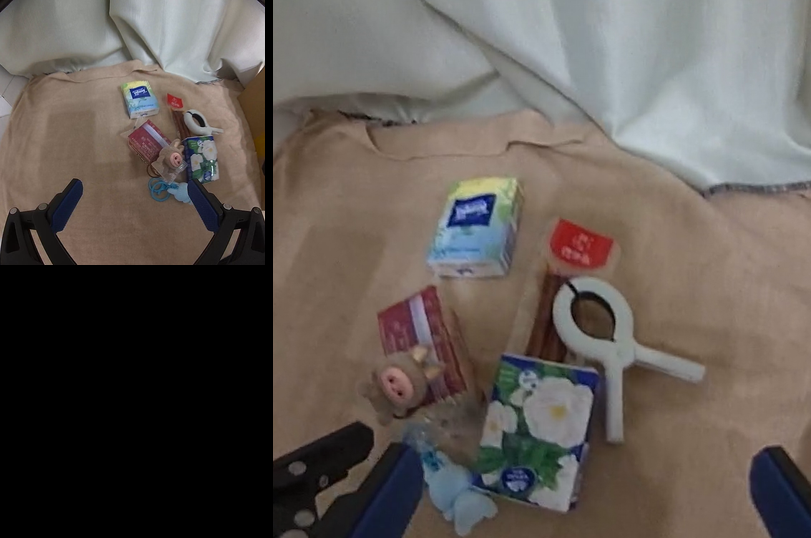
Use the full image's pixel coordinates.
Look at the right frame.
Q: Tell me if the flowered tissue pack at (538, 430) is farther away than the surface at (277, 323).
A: no
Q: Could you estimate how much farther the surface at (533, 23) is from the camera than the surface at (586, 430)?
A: 0.060 metres
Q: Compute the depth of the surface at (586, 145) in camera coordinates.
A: 0.326 metres
